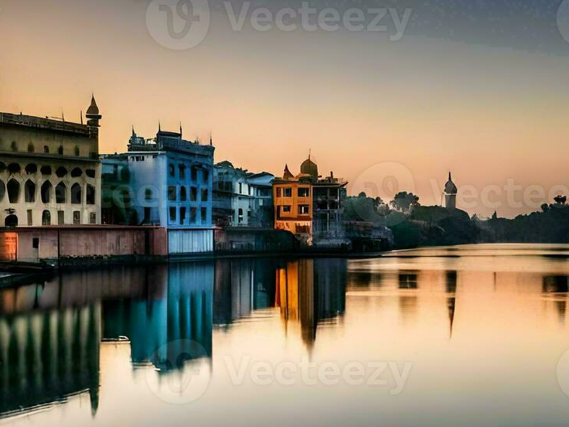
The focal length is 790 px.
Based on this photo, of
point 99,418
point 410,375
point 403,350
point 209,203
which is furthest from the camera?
point 209,203

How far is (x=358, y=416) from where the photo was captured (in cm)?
1451

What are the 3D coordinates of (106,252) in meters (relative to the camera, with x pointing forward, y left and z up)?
(59.25, 13.62, -2.99)

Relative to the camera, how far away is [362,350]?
22.4m

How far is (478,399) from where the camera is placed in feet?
53.1

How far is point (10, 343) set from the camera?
68.8 ft

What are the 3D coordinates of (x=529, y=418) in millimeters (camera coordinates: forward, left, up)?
(14592, -4425, -3732)

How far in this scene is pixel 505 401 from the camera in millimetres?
16086

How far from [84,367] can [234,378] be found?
3.65 metres

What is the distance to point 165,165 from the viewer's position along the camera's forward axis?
6438 centimetres

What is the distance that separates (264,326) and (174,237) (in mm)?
38921

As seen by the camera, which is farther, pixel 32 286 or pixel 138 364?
pixel 32 286

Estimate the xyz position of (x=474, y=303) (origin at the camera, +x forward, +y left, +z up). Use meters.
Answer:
(37.00, -8.73, -4.17)

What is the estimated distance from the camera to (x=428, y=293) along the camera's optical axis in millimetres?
42626

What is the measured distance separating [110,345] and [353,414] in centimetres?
953

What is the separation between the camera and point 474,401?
15964 mm

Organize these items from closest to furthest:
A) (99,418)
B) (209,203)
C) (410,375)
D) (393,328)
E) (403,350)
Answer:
1. (99,418)
2. (410,375)
3. (403,350)
4. (393,328)
5. (209,203)

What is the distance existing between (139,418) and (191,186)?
180 feet

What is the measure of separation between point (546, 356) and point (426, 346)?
3.30 meters

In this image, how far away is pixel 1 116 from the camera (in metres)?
51.4

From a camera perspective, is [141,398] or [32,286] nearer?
[141,398]

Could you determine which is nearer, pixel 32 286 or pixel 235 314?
pixel 235 314

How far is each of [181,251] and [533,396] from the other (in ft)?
170
